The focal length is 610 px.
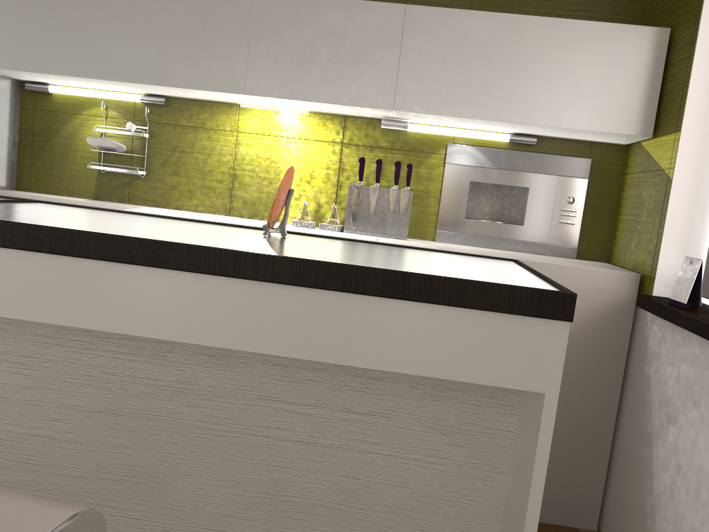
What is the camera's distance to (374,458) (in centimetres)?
142

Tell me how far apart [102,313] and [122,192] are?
202 cm

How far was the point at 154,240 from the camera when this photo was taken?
47.3 inches

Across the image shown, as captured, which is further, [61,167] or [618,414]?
[61,167]

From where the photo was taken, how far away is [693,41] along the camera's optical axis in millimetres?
2251

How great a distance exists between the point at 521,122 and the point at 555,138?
40 centimetres

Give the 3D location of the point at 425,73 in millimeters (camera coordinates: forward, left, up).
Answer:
(2550, -295, 798)

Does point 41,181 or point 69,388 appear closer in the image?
point 69,388

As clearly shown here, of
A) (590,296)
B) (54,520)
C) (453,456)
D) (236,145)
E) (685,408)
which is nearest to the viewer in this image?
(54,520)

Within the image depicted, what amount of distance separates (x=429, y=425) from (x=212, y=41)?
196 centimetres

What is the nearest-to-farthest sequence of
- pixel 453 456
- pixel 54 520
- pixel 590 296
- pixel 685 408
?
1. pixel 54 520
2. pixel 453 456
3. pixel 685 408
4. pixel 590 296

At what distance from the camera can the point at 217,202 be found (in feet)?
9.95

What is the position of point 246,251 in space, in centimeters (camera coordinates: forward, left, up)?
(118, 21, 3)

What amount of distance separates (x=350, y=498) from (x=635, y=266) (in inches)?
66.8

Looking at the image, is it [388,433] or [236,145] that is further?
[236,145]

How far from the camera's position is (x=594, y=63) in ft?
8.14

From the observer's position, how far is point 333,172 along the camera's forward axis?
9.73 ft

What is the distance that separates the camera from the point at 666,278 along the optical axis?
2.33 metres

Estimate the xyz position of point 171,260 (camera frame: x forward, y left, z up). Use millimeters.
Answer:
(1195, 356, 11)

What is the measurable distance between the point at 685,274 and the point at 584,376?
2.00 ft

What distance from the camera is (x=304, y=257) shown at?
124 cm

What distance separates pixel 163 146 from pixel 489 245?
1.66 m

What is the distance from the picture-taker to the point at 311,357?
1194 mm
